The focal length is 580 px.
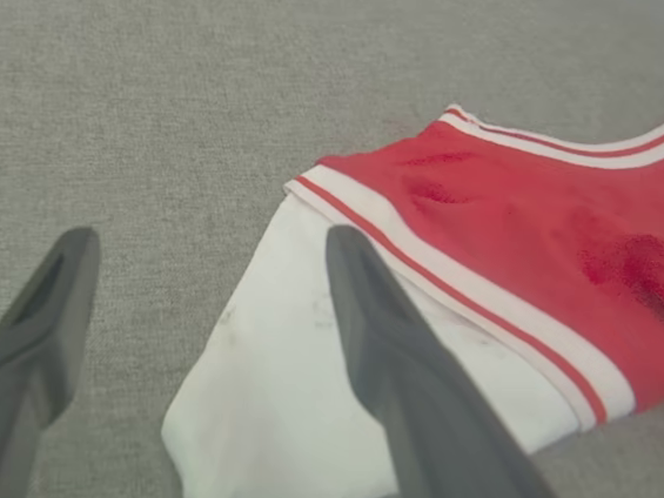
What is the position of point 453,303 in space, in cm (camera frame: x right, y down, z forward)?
(3.8, 1.7, 19.3)

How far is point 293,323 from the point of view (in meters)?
0.184

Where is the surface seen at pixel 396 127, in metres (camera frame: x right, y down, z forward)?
(0.028, -0.055, 0.261)

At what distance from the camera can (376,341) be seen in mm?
82

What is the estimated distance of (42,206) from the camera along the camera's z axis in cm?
18.3

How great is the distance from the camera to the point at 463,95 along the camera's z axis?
0.952 feet

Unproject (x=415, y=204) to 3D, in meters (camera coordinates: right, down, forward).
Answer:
(0.030, -0.016, 0.216)

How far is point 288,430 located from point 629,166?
0.212m

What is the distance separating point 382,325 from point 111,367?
0.111m

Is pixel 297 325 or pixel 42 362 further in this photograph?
pixel 297 325

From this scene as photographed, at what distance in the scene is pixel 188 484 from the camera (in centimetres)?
15.1

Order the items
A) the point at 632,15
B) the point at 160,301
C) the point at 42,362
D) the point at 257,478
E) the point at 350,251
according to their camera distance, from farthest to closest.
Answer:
1. the point at 632,15
2. the point at 160,301
3. the point at 257,478
4. the point at 350,251
5. the point at 42,362

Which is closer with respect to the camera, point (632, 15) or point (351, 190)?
point (351, 190)

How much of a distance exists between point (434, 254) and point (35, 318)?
149 millimetres

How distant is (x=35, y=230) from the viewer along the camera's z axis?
17.8cm

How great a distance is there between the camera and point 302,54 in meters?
0.272

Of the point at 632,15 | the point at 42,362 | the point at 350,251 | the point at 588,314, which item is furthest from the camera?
the point at 632,15

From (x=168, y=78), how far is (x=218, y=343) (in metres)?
0.124

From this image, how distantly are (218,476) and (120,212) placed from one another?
0.307 feet

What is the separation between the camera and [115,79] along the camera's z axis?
22.5 cm

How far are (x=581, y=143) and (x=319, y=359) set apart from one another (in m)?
0.189

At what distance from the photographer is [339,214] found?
210 mm
